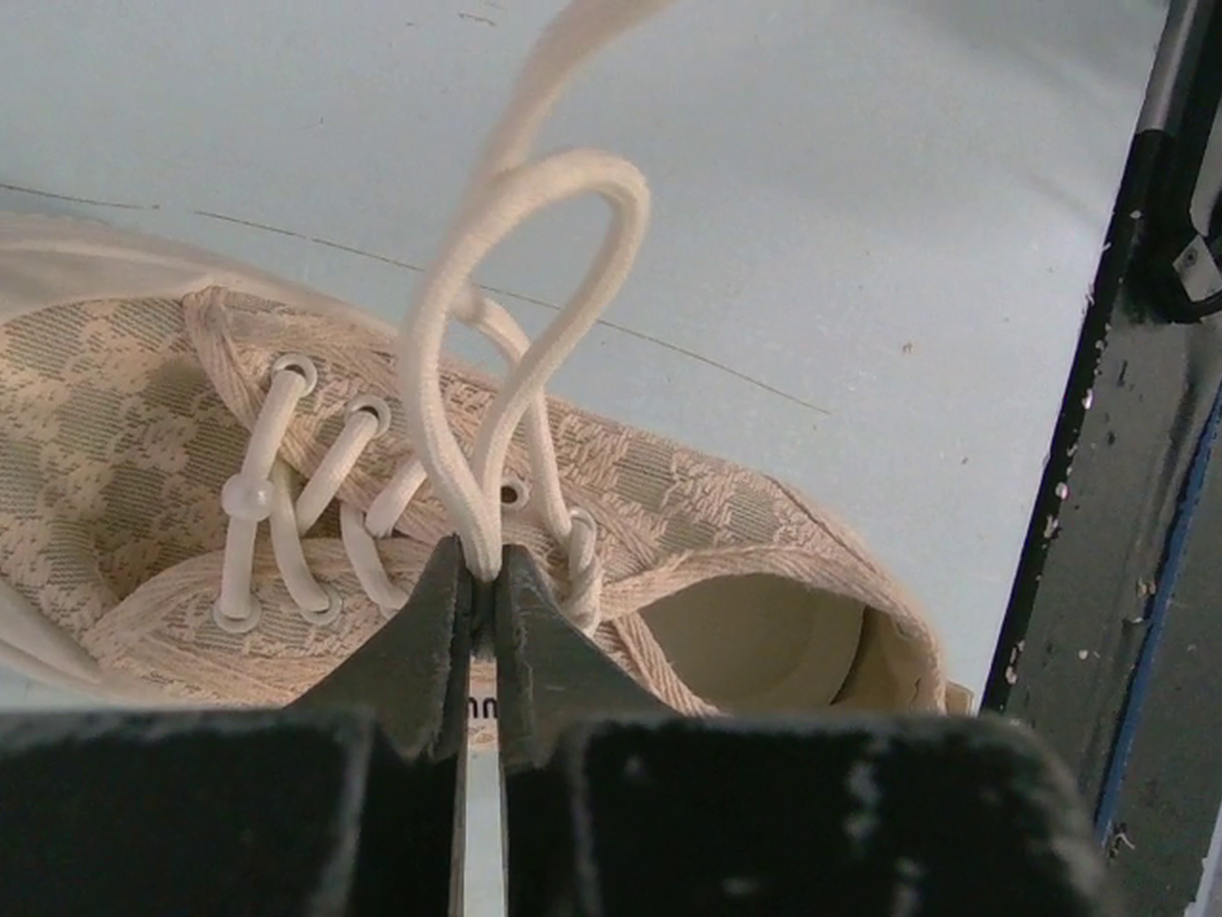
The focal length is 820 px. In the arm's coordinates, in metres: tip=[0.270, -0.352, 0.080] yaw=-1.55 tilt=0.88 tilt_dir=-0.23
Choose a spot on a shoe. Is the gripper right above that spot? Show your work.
Shoe: pixel (126, 459)
Where the gripper would land: (412, 517)
Error right in the image ≈ -0.065 m
Error up in the image ≈ 0.017 m
Image right, in the arm's axes = (cos(yaw), sin(yaw)) = (cos(-1.55), sin(-1.55)) = (0.021, -1.000)
Image up, in the arm's axes = (-sin(yaw), cos(yaw)) = (1.000, 0.021)
Move = error right × image right + error up × image up = -0.065 × (0.021, -1.000) + 0.017 × (1.000, 0.021) = (0.016, 0.065) m
Goal = tip + move = (0.270, -0.352) + (0.016, 0.065) = (0.286, -0.287) m
Length of the move = √(0.016² + 0.065²) = 0.067 m
Lined up (within 0.02 m)? 0.067 ≥ 0.02, so no
